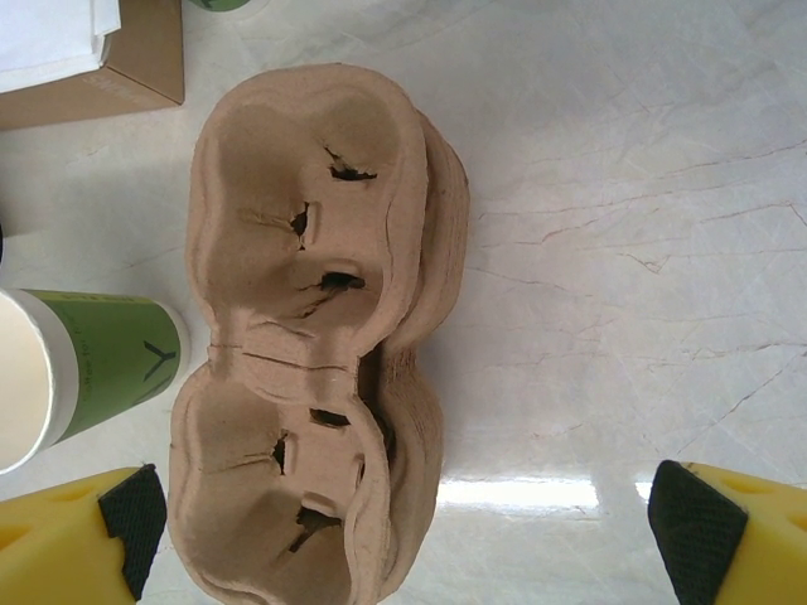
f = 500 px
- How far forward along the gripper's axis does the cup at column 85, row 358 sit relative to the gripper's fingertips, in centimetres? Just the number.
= 11.8
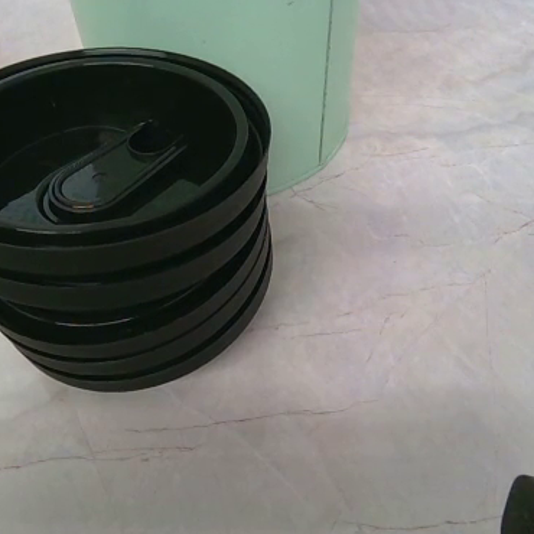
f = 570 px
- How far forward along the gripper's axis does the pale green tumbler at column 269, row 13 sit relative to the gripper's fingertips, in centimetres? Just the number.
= 12.1
